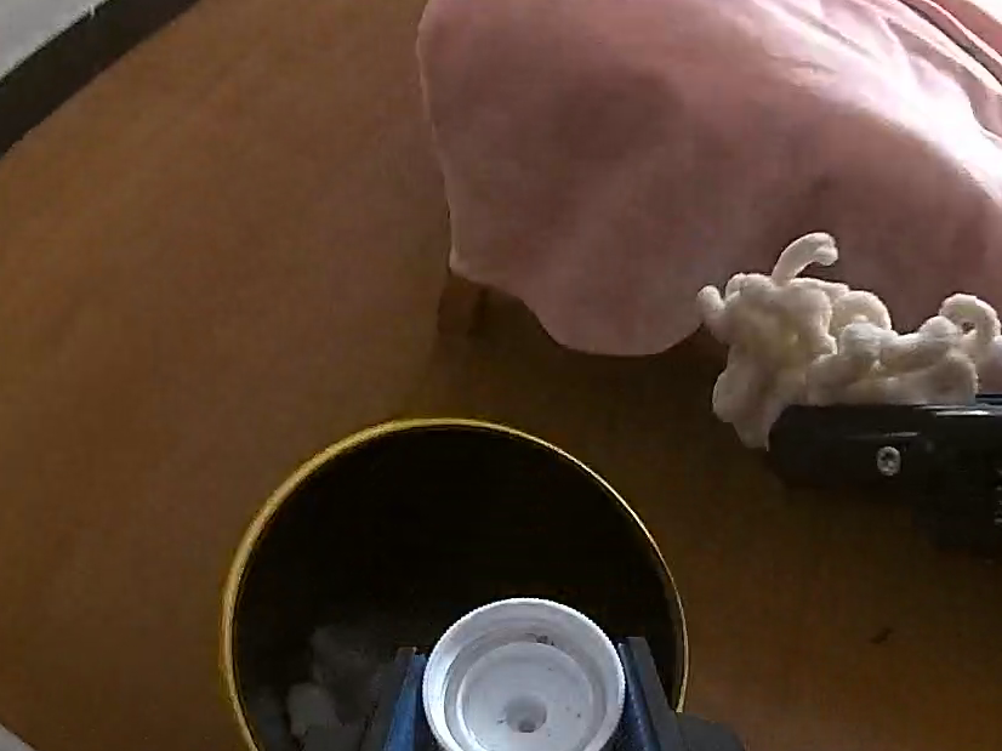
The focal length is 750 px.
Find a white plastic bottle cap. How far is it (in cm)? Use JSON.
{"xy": [519, 682], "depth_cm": 11.3}
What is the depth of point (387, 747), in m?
0.090
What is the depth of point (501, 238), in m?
0.444
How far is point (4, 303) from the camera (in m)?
0.602
